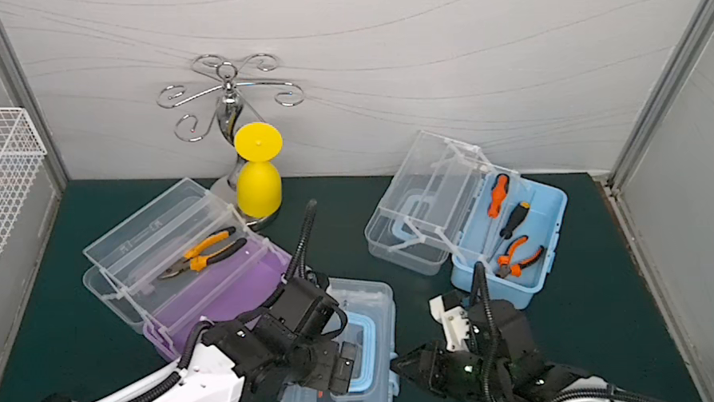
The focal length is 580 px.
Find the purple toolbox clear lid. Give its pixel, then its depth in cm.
(172, 248), 98.8 cm
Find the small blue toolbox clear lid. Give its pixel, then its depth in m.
(424, 219), 1.039 m
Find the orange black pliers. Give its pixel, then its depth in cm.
(207, 252), 100.9 cm
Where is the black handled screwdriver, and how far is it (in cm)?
(517, 216), 116.7 cm
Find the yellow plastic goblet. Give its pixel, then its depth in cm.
(259, 183), 98.4 cm
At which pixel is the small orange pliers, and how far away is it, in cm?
(504, 264), 109.0 cm
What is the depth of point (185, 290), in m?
0.97
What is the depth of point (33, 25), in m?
0.98
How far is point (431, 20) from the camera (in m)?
0.98
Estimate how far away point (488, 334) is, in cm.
68.1
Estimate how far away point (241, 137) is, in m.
0.92
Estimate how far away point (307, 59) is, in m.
1.04
